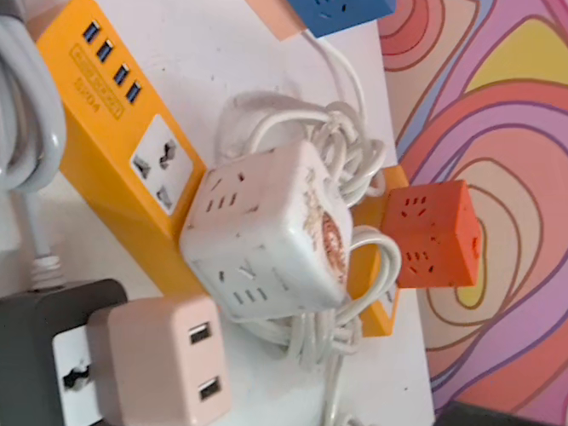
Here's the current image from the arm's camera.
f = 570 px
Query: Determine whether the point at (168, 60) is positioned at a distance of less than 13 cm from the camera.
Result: No
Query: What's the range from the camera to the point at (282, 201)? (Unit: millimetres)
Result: 238 mm
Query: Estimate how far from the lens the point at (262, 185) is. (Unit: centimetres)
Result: 25.1 cm
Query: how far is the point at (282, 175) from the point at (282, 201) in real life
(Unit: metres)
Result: 0.016 m
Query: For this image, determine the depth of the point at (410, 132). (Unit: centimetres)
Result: 72.1 cm
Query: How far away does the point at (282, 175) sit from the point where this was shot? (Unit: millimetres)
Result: 250 mm
